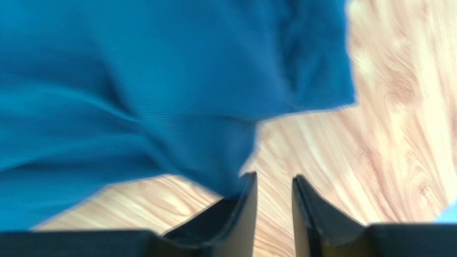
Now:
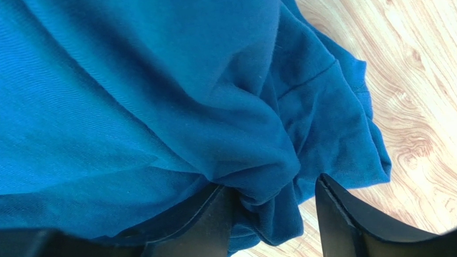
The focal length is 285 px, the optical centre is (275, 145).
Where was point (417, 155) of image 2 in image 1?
[400, 102]
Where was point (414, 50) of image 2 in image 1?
[424, 2]
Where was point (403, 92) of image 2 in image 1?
[406, 37]
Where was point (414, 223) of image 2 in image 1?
[381, 167]
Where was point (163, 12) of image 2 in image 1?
out of view
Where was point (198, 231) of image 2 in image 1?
on the gripper
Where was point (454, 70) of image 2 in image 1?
[446, 33]
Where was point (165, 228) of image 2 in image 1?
on the gripper
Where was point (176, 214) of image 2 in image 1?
on the gripper
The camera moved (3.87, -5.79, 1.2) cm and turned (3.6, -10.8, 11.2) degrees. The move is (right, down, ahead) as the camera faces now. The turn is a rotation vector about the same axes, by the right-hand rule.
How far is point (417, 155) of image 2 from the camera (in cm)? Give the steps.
Match in image 1: (400, 102)
Lens distortion: small
Without the rotation = (400, 102) rotated by (-3.6, 10.8, -11.2) degrees = (458, 85)
Disparity in y = 85 - 155 = -70 px
Pixels from centre = 85 - 145 = -60 px
Depth = (focal length * move down - pixels from centre * move ahead) / disparity = (285 * (-5.79) - (-60) * 1.2) / (-70) = (-1650.15 - (-72)) / (-70) = -1578.15 / (-70) = 22.5 cm
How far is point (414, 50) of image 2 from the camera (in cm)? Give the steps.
Match in image 1: (424, 2)
Lens distortion: small
Without the rotation = (424, 2) rotated by (-3.6, 10.8, -11.2) degrees = (460, -25)
Disparity in y = -25 - 50 = -75 px
Pixels from centre = -25 - 145 = -170 px
Depth = (focal length * move down - pixels from centre * move ahead) / disparity = (285 * (-5.79) - (-170) * 1.2) / (-75) = (-1650.15 - (-204)) / (-75) = -1446.15 / (-75) = 19.3 cm
